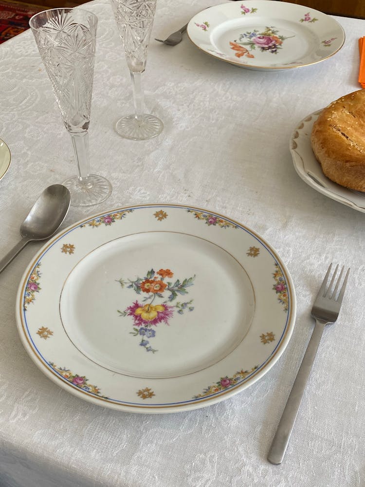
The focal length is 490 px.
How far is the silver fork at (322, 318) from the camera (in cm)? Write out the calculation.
Endpoints: (338, 265), (272, 464)
Real size: about 20.2 cm
Size in pixels = sqrt((338 - 272)^2 + (464 - 265)^2) = 210 px
Depth = focal length * real size / size in pixels = 490 * 20.2 / 210 = 47.1 cm
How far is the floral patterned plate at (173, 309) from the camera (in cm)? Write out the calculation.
Endpoints: (15, 307), (296, 307)
Real size: about 29.3 cm
Size in pixels = 296 - 15 = 281 px
Depth = focal length * real size / size in pixels = 490 * 29.3 / 281 = 51.1 cm
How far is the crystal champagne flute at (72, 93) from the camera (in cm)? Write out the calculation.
Endpoints: (60, 8), (103, 202)
Real size: about 23.5 cm
Size in pixels = sqrt((103 - 60)^2 + (202 - 8)^2) = 199 px
Depth = focal length * real size / size in pixels = 490 * 23.5 / 199 = 57.9 cm
